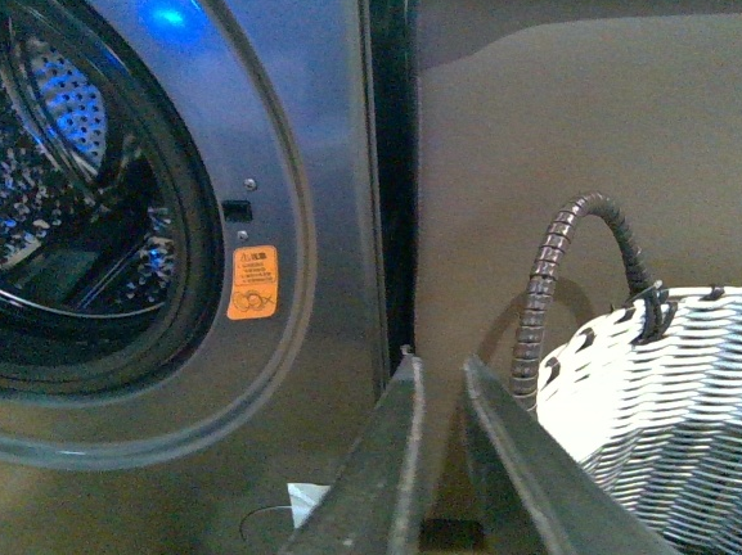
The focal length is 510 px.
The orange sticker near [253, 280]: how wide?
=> 3.2 centimetres
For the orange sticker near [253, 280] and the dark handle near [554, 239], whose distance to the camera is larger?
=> The orange sticker
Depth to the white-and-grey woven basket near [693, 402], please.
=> 35.1 centimetres
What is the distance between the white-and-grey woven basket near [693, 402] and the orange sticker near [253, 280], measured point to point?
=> 31.6 centimetres
